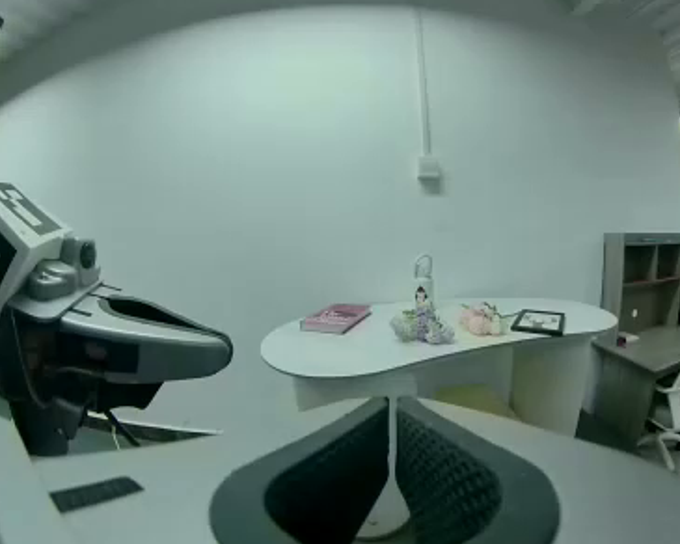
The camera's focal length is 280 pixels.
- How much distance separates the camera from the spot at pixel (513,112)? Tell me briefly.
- In camera coordinates, the spot at pixel (513,112) has a depth of 103.5 cm.
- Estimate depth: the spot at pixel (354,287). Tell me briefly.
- From the lens, the spot at pixel (354,287) is about 119.4 cm away.
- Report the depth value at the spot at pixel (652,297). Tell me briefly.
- In camera coordinates, the spot at pixel (652,297) has a depth of 107.0 cm.
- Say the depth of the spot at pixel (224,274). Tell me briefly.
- The camera sees the spot at pixel (224,274) at a depth of 124.2 cm.
